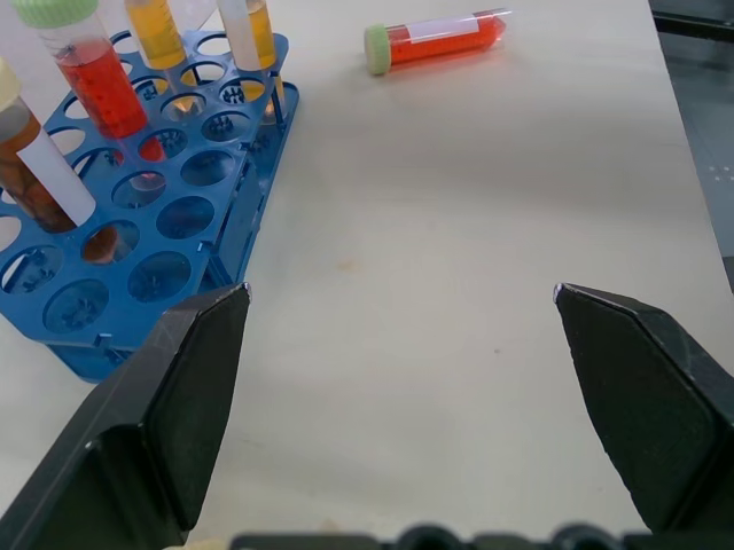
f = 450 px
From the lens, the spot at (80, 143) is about 26 centimeters away.
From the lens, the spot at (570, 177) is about 29 centimeters away.
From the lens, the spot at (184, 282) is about 21 centimeters away.
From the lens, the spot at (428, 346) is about 23 centimeters away.
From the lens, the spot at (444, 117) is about 33 centimeters away.
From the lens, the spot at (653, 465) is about 7 centimeters away.
